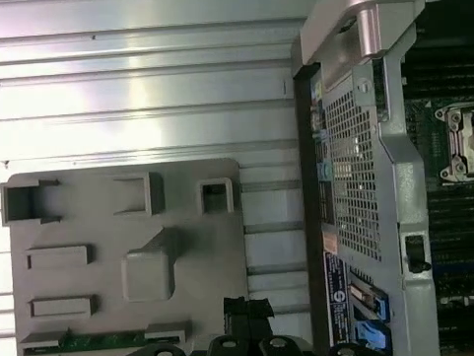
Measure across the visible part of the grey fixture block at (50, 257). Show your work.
True size ≈ 5.6 cm
Endpoints: (27, 259), (88, 255)
Size in the image = √((88 - 27)² + (259 - 255)²) = 61 px
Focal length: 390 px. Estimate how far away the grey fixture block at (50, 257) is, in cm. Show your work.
Distance from the camera = focal length × true size / size in the image = 390 × 5.6 / 61 = 35.8 cm
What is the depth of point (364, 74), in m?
0.224
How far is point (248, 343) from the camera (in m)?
0.115
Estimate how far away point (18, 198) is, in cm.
34.1
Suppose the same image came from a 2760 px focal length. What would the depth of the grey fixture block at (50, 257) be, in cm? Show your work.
Distance from the camera = focal length × true size / size in the image = 2760 × 5.6 / 61 = 253.4 cm
